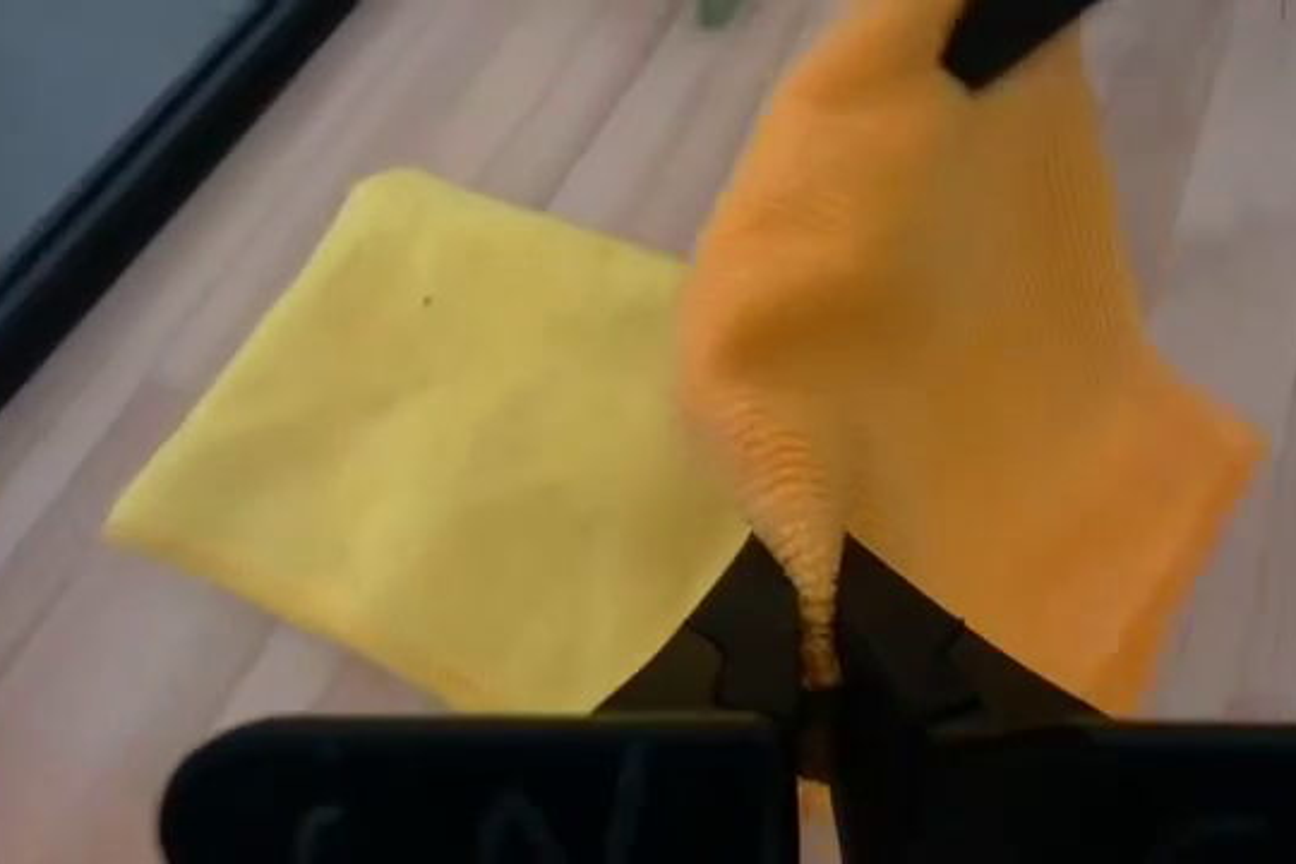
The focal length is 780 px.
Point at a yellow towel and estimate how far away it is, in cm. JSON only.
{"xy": [423, 478], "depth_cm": 23.0}
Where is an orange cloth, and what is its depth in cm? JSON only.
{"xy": [939, 406], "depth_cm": 13.2}
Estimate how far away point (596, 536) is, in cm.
22.1
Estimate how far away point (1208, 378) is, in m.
0.243
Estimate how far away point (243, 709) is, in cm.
21.7
